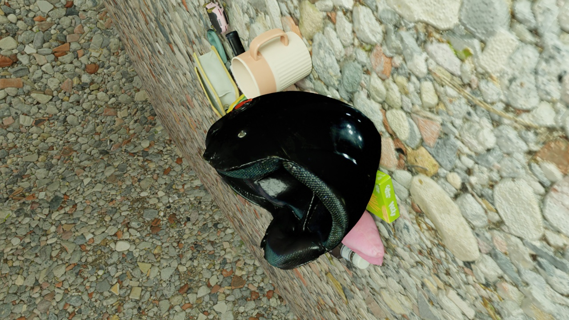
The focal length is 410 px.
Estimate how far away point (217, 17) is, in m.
0.847
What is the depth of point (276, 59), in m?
0.607
